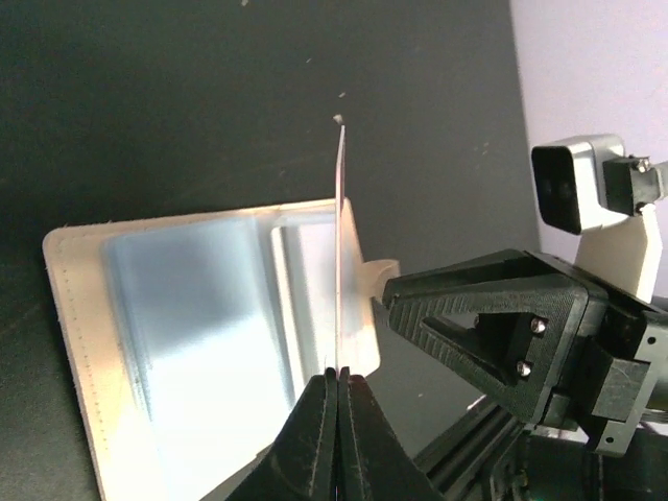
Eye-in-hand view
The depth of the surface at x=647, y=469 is thirty-three centimetres.
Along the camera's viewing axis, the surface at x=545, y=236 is sixty-six centimetres out.
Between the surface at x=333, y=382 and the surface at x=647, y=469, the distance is thirty-nine centimetres.
